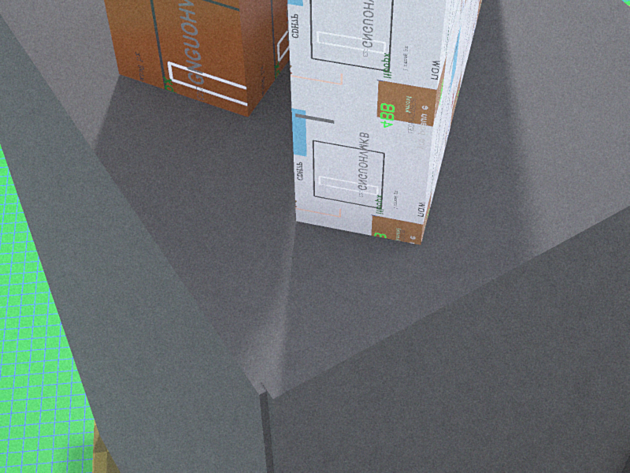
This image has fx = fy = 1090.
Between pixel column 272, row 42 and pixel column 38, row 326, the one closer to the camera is pixel column 272, row 42.
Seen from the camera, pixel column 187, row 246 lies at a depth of 47.1 cm.
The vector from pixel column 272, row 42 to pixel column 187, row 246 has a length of 11.2 cm.
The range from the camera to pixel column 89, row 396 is 108.0 cm.
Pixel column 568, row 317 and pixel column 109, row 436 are 65.9 cm apart.
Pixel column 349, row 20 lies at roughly 38.3 cm from the camera.
